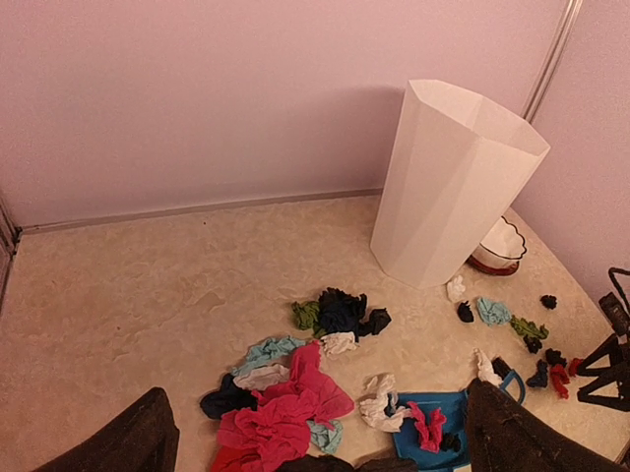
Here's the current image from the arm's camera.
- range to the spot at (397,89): 0.604 m.
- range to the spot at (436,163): 0.402 m.
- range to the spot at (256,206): 0.633 m.
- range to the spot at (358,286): 0.537 m.
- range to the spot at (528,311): 0.563 m.
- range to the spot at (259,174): 0.630 m.
